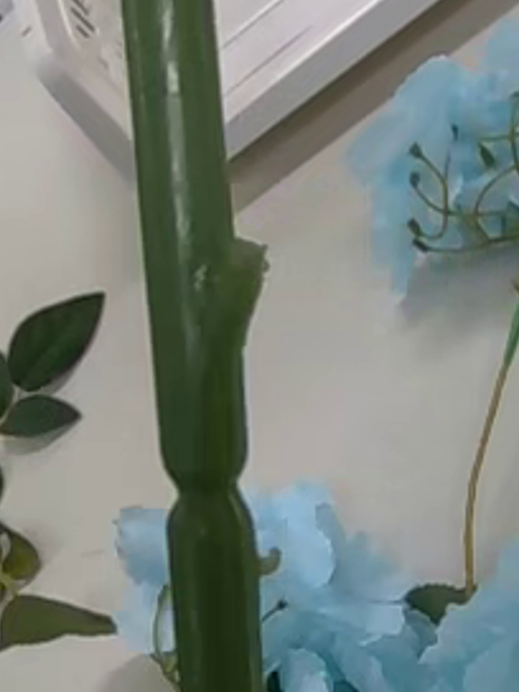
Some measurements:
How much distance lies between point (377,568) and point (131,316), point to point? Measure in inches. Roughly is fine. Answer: 11 in
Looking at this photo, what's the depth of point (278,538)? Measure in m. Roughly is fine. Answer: 0.35 m
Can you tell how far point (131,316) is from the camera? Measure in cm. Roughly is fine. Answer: 59 cm
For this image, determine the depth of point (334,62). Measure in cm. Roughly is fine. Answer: 56 cm
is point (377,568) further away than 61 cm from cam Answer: no
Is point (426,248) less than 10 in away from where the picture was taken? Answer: no
